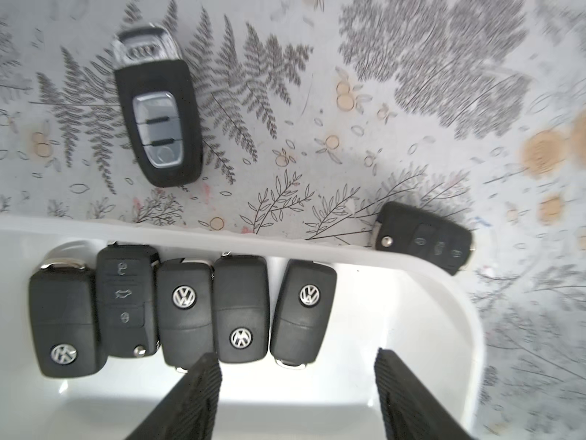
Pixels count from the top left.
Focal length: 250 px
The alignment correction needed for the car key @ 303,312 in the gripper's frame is 0.01 metres to the right and 0.03 metres down.
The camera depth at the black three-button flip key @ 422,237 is 0.15 metres.
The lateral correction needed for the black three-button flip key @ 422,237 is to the right.
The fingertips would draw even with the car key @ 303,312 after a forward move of 0.05 metres.
